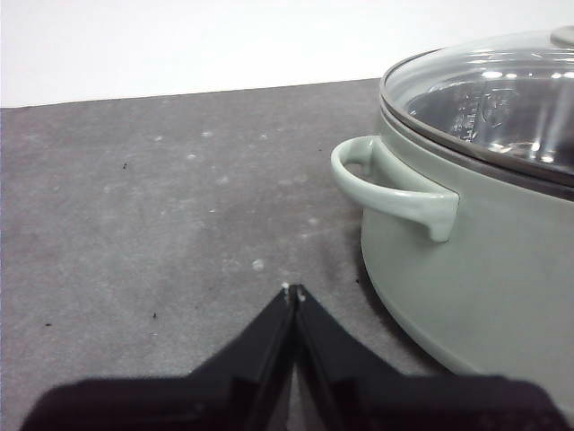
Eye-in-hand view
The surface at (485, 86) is five inches above the table.
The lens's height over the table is eight inches.
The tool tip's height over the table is five inches.
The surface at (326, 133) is zero inches above the table.
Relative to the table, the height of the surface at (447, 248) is four inches.
